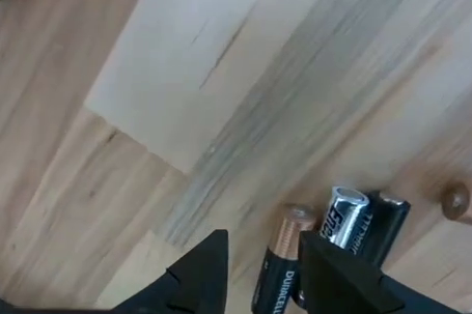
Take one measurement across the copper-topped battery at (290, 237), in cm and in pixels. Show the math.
Physical size ≈ 2.0 cm
Edge pixels: (284, 257), (301, 205)
Size in the image = √((301 - 284)² + (257 - 205)²) = 55 px
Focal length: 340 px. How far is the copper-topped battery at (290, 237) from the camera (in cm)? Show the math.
Distance from the camera = focal length · physical size / size in the image = 340 · 2.0 / 55 = 12.4 cm
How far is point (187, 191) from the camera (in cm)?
12.6
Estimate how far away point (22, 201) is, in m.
0.132
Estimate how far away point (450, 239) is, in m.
0.130
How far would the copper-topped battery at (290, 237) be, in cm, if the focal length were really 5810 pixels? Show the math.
Distance from the camera = focal length · physical size / size in the image = 5810 · 2.0 / 55 = 211.3 cm
